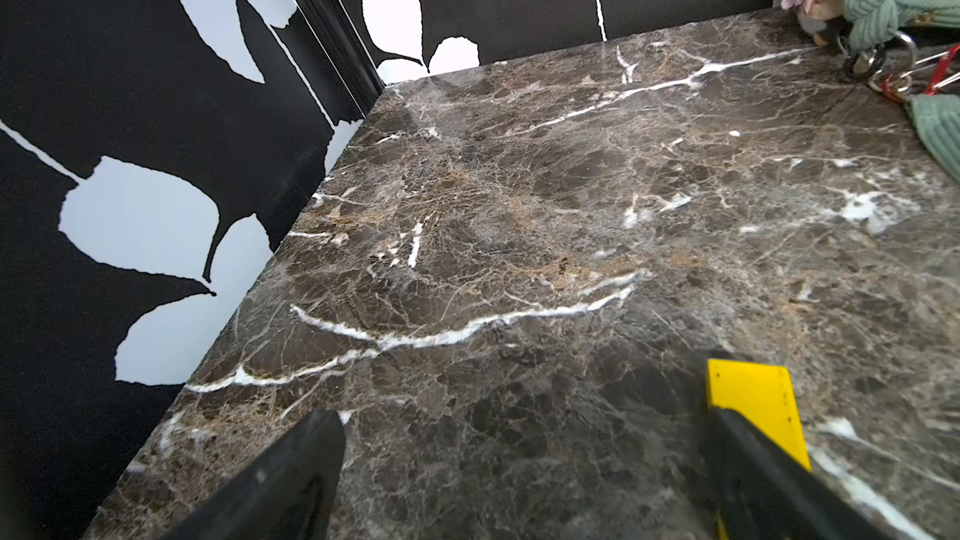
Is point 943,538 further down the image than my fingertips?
yes
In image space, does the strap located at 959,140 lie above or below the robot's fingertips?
above
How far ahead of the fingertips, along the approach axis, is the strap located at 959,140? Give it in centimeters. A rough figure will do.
around 14 cm
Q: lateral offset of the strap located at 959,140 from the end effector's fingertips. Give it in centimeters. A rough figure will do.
right 24 cm
